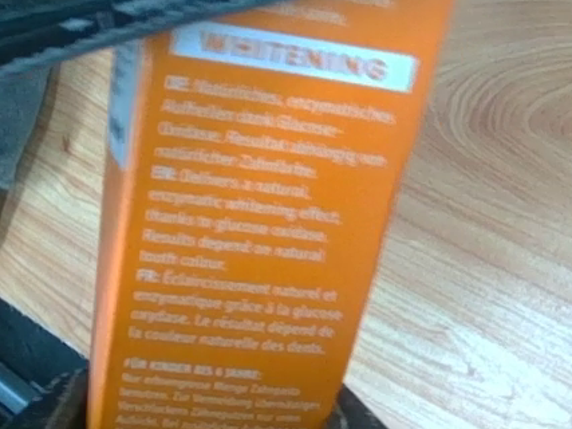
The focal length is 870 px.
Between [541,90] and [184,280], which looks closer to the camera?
[184,280]

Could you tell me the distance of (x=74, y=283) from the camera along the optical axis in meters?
0.407

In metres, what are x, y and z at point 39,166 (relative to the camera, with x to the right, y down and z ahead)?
(-0.124, -0.024, 0.426)

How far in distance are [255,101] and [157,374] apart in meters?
0.040

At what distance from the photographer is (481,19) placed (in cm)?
31.9

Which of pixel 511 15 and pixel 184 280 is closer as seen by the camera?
pixel 184 280

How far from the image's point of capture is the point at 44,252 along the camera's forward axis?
1.379ft

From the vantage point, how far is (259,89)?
99 mm

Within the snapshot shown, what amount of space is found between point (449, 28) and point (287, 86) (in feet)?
0.777

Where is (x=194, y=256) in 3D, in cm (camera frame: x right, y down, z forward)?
(-1.2, 0.5, 10.8)

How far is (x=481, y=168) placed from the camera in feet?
1.028

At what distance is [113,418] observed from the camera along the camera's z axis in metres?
0.116

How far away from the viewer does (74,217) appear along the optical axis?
41.1 centimetres

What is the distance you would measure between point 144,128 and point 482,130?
0.232m

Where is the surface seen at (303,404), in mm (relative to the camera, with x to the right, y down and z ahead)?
(2, 27, 120)

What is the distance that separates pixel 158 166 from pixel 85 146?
32.2 centimetres

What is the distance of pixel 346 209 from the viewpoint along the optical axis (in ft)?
0.355

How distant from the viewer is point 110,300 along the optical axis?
11.0cm
